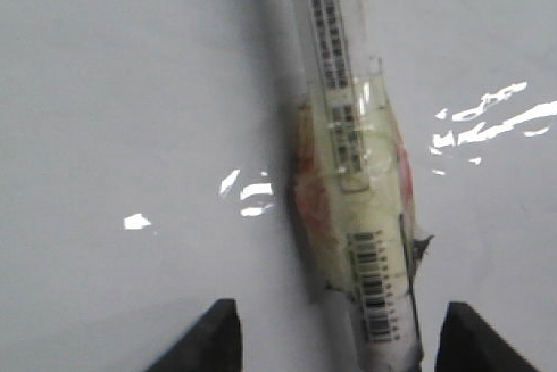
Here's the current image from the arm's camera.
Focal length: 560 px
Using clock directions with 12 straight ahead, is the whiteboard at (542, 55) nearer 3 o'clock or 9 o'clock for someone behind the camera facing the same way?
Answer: 3 o'clock
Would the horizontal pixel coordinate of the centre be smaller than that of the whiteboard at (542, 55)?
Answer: yes
